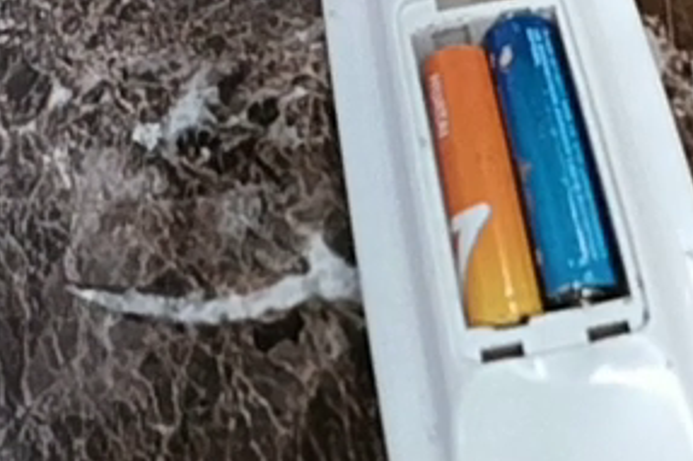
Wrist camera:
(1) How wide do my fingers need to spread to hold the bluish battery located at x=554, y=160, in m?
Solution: 0.010 metres wide.
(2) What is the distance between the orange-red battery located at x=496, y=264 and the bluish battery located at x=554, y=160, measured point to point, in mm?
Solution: Estimated: 16 millimetres.
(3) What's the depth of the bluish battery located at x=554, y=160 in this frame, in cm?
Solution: Close to 11.1 centimetres.
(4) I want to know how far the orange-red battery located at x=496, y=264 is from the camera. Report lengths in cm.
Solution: 10.8 centimetres from the camera.
